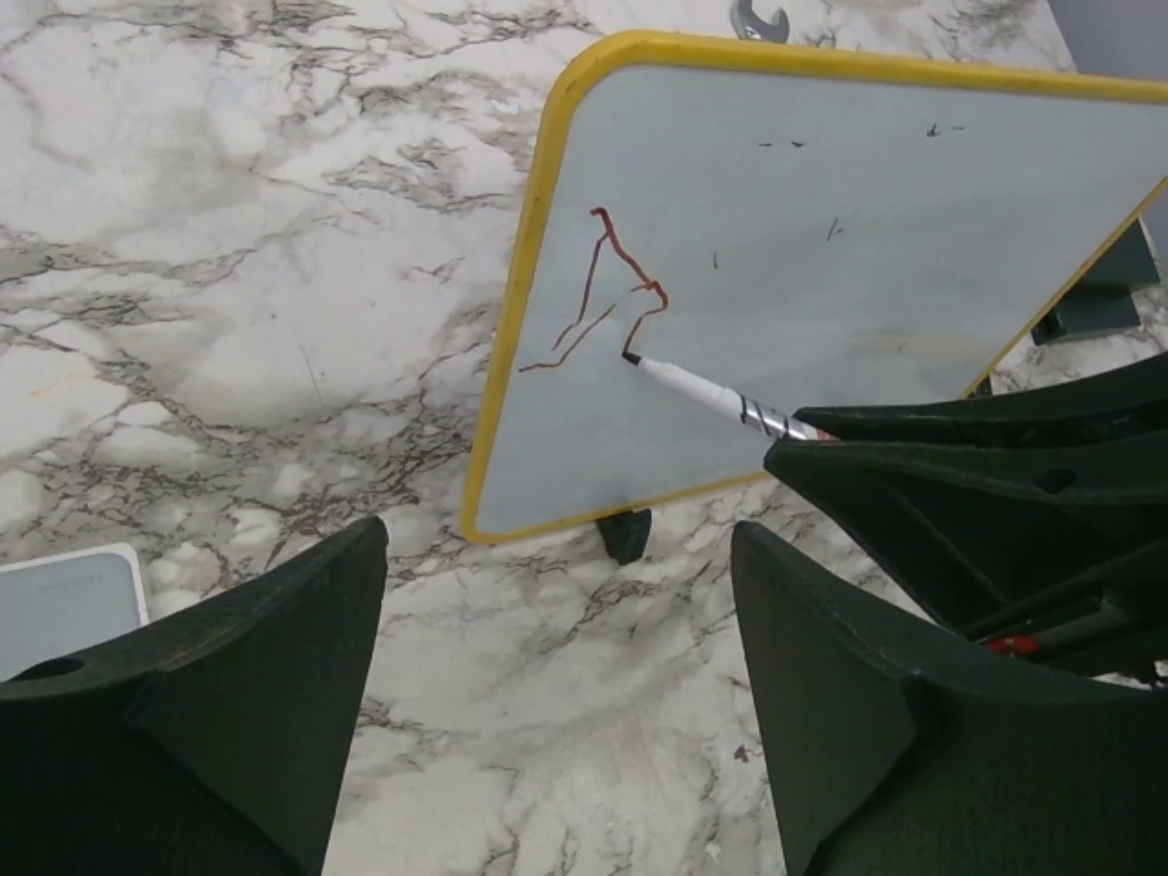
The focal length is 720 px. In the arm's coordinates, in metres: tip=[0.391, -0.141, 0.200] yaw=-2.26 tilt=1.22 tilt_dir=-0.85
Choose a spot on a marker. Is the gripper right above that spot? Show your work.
Marker: pixel (727, 402)
Going straight down, the gripper lands at: (406, 609)
Error right in the picture ≈ 0.074 m
Error up in the picture ≈ 0.057 m
Picture right, in the arm's axes = (cos(yaw), sin(yaw)) = (cos(-2.26), sin(-2.26)) = (-0.636, -0.772)
Picture up, in the arm's axes = (-sin(yaw), cos(yaw)) = (0.772, -0.636)
Move = error right × picture right + error up × picture up = 0.074 × (-0.636, -0.772) + 0.057 × (0.772, -0.636) = (-0.003, -0.093) m
Target = tip + move = (0.391, -0.141) + (-0.003, -0.093) = (0.388, -0.234) m
Length of the move = √((-0.003)² + (-0.093)²) = 0.093 m
Lined up (within 0.02 m)? 0.093 ≥ 0.02, so no
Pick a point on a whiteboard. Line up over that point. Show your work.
Whiteboard: pixel (853, 236)
Going straight down, the gripper lands at: (406, 609)
Error right in the picture ≈ 0.113 m
Error up in the picture ≈ 0.116 m
Picture right, in the arm's axes = (cos(yaw), sin(yaw)) = (cos(-2.26), sin(-2.26)) = (-0.636, -0.772)
Picture up, in the arm's axes = (-sin(yaw), cos(yaw)) = (0.772, -0.636)
Move = error right × picture right + error up × picture up = 0.113 × (-0.636, -0.772) + 0.116 × (0.772, -0.636) = (0.018, -0.161) m
Target = tip + move = (0.391, -0.141) + (0.018, -0.161) = (0.409, -0.302) m
Length of the move = √(0.018² + (-0.161)²) = 0.162 m
Lined up to begin with (within 0.02 m)? 0.162 ≥ 0.02, so no
